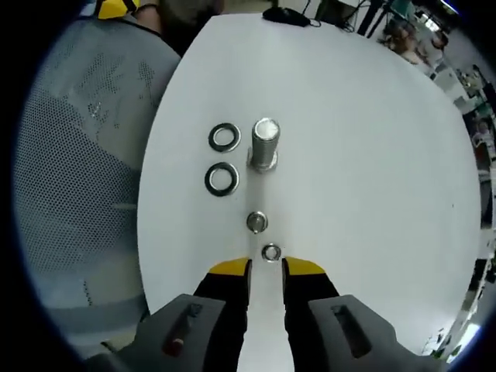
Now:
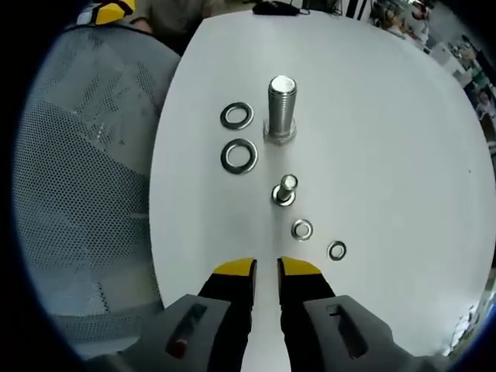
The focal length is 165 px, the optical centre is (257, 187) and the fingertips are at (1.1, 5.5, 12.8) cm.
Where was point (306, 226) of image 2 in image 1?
[275, 250]
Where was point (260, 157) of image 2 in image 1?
[241, 183]
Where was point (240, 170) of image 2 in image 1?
[221, 193]
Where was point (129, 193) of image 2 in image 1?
[119, 185]
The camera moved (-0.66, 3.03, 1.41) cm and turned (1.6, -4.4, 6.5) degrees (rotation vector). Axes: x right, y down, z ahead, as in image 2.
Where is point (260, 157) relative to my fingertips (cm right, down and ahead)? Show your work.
In image 1: (241, 183)
Lens distortion: small
Corrected for the turn = (241, 183) rotated by (-1.6, 4.4, -6.5) degrees = (254, 189)
Shift in y = 189 − 157 = 32 px
Pixels from centre = 189 − 187 = 2 px
Depth = (focal length × move down − pixels from centre × move ahead) / shift = (165 × 3.03 − 2 × 1.41) / 32 = (499.95 − 2.82) / 32 = 497.13 / 32 = 15.5 cm
Right of the camera = (x − centre x) × depth / focal length = (260 − 257) × 15.5 / 165 = 0.3 cm
Down from the camera = (y − centre y) × depth / focal length = (157 − 187) × 15.5 / 165 = -2.8 cm
Offset = (right, down, depth) − fingertips = (0.3, -2.8, 15.5) − (1.1, 5.5, 12.8) = (-0.8, -8.3, 2.7) cm
Between the fingers? no
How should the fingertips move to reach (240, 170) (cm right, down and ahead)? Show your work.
In image 1: (221, 193)
Lens distortion: small
Corrected for the turn = (221, 193) rotated by (-1.6, 4.4, -6.5) degrees = (235, 201)
Shift in y = 201 − 170 = 31 px
Pixels from centre = 201 − 187 = 14 px
Depth = (focal length × move down − pixels from centre × move ahead) / shift = (165 × 3.03 − 14 × 1.41) / 31 = (499.95 − 19.74) / 31 = 480.21 / 31 = 15.5 cm
Right of the camera = (x − centre x) × depth / focal length = (240 − 257) × 15.5 / 165 = -1.6 cm
Down from the camera = (y − centre y) × depth / focal length = (170 − 187) × 15.5 / 165 = -1.6 cm
Offset = (right, down, depth) − fingertips = (-1.6, -1.6, 15.5) − (1.1, 5.5, 12.8) = (-2.7, -7.1, 2.7) cm
Between the fingers? no
